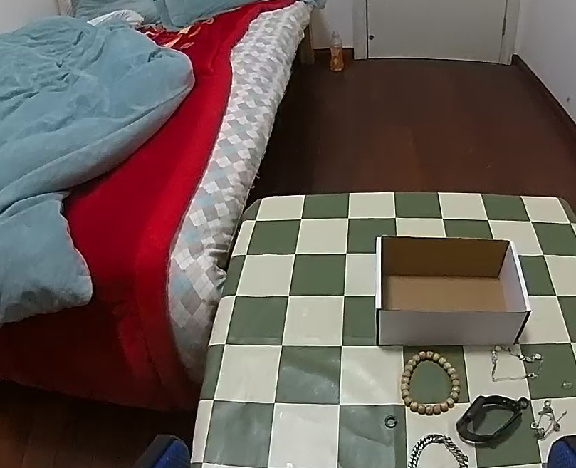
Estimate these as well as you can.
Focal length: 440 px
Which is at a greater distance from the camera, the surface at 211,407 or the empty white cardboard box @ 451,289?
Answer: The empty white cardboard box @ 451,289
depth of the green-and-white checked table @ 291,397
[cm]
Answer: 47.8 centimetres
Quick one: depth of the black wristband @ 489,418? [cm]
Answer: 41.4 centimetres
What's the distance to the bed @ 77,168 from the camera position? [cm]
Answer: 73.8 centimetres
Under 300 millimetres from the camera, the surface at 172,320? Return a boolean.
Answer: False
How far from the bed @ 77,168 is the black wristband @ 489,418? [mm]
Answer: 767 millimetres
